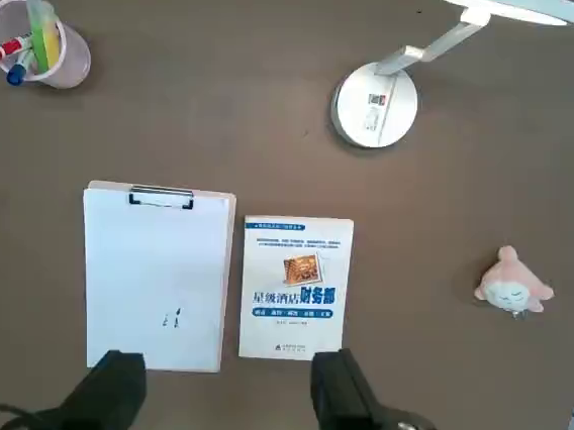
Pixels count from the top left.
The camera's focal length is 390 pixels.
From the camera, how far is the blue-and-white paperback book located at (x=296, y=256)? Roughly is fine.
62 cm.
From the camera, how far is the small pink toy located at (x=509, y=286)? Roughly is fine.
60 cm.
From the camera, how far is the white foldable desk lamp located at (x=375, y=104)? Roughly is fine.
55 cm.
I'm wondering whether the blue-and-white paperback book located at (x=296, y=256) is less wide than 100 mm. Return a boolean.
False
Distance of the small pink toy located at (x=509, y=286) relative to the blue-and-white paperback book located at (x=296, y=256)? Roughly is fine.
33 cm.
